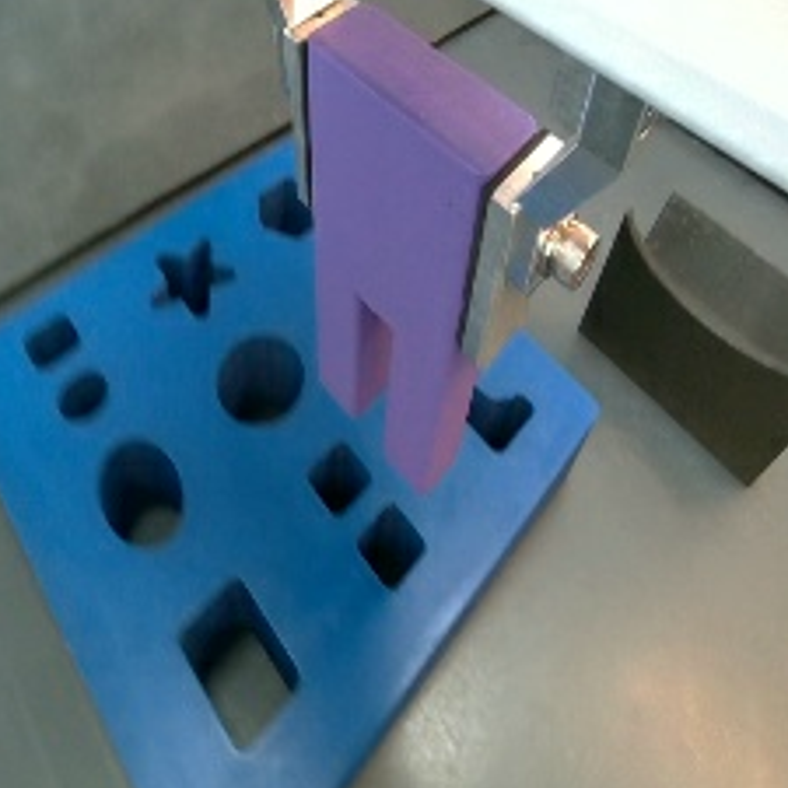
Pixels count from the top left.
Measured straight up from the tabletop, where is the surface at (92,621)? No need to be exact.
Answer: It's 2 inches up.
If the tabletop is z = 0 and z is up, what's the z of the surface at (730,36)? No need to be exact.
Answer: It's 9 inches up.
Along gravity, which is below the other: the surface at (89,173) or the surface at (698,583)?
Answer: The surface at (698,583) is lower.
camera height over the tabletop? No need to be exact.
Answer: The camera is at 11 inches.
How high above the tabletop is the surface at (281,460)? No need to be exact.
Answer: It's 2 inches up.
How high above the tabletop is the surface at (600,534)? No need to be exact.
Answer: It's 0 inches up.
